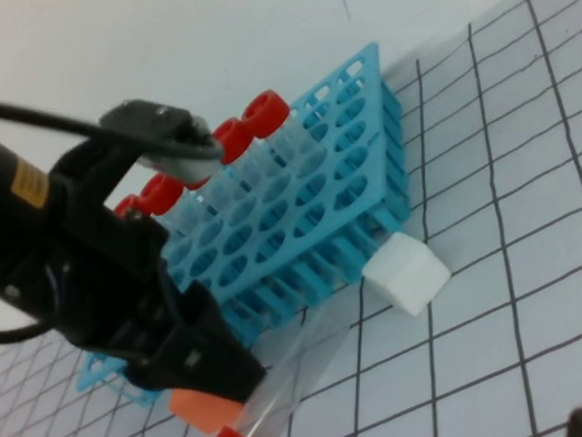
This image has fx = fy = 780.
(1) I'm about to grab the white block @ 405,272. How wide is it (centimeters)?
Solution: ~3.9 cm
